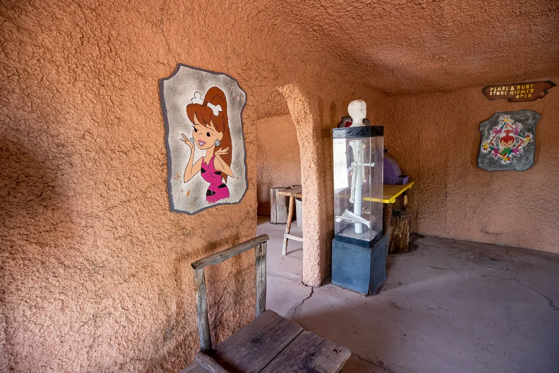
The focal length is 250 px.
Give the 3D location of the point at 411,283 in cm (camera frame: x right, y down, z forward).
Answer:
(146, 107, 273)

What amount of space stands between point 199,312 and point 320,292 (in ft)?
5.40

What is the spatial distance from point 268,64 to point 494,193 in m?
3.87

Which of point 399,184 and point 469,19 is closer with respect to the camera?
point 469,19

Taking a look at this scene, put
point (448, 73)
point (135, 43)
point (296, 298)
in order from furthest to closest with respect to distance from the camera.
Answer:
point (448, 73) > point (296, 298) > point (135, 43)

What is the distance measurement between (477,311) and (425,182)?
7.60ft

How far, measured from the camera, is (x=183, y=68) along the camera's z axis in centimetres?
128

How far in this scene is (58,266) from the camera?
3.02 ft

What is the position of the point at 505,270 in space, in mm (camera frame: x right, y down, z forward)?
(2710, 1009, 2965)

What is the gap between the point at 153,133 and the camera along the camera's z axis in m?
1.19

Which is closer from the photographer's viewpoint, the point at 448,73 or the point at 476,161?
the point at 448,73

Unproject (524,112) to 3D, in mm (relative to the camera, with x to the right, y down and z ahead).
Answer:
(3326, -1010, 3365)

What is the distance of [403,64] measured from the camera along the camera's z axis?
2.66m

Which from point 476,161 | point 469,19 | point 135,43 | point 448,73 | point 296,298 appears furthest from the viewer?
point 476,161

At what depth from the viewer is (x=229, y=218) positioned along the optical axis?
1617 millimetres

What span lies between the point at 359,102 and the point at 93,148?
83.5 inches

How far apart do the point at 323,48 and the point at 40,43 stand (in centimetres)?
200

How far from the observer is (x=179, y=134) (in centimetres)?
128

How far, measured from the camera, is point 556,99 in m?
3.21

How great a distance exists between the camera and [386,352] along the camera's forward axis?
1853mm

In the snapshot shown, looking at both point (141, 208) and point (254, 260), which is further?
point (254, 260)

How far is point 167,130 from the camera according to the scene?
4.05ft

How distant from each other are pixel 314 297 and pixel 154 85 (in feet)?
7.62
